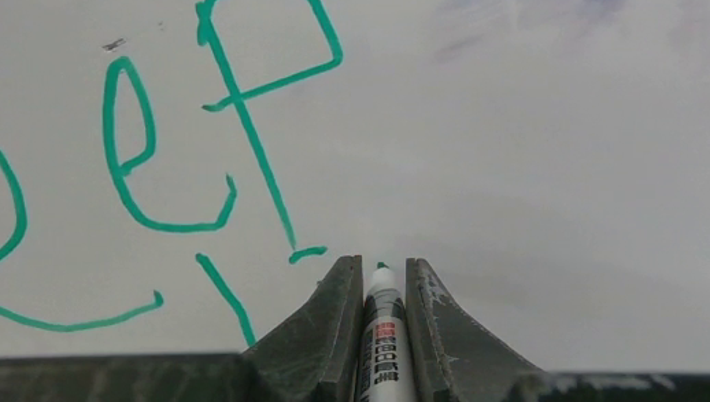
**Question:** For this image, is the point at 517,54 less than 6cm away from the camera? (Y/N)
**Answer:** N

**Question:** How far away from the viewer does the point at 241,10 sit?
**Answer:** It's roughly 14.6cm from the lens.

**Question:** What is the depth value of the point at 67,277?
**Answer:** Depth: 16.9cm.

